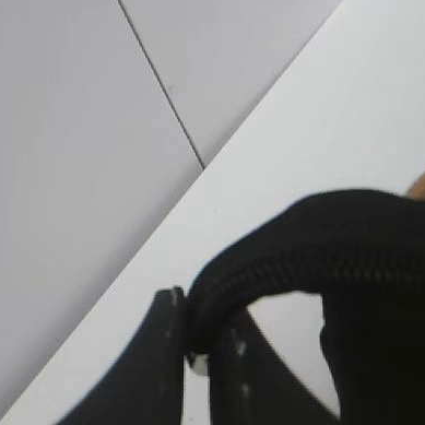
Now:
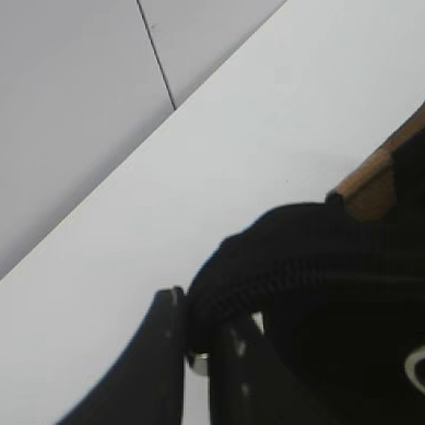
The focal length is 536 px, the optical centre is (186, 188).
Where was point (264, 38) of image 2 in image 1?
[288, 84]
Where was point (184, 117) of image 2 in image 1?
[214, 174]
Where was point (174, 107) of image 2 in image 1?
[202, 166]
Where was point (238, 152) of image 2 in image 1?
[279, 198]
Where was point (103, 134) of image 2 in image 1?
[129, 203]
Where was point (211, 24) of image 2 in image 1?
[229, 77]
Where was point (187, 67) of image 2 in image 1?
[210, 123]
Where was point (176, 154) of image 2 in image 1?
[211, 212]
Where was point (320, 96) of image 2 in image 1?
[359, 126]
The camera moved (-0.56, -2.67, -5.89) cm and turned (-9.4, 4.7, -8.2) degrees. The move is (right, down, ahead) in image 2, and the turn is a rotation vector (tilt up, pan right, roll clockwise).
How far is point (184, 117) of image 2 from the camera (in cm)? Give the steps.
Same point in image 1: (214, 174)
Lens distortion: small
With the camera's turn undone = (214, 174) rotated by (9.4, -4.7, 8.2) degrees = (178, 86)
Shift in y = 86 − 117 = -31 px
Pixels from centre = 86 − 188 = -102 px
Depth = (focal length × move down − pixels from centre × move ahead) / shift = (536 × (-2.67) − (-102) × (-5.89)) / (-31) = (-1431.12 − 600.78) / (-31) = -2031.9 / (-31) = 65.5 cm
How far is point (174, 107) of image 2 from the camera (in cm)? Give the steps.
Same point in image 1: (202, 166)
Lens distortion: small
With the camera's turn undone = (202, 166) rotated by (9.4, -4.7, 8.2) degrees = (167, 76)
Shift in y = 76 − 107 = -31 px
Pixels from centre = 76 − 188 = -112 px
Depth = (focal length × move down − pixels from centre × move ahead) / shift = (536 × (-2.67) − (-112) × (-5.89)) / (-31) = (-1431.12 − 659.68) / (-31) = -2090.8 / (-31) = 67.4 cm
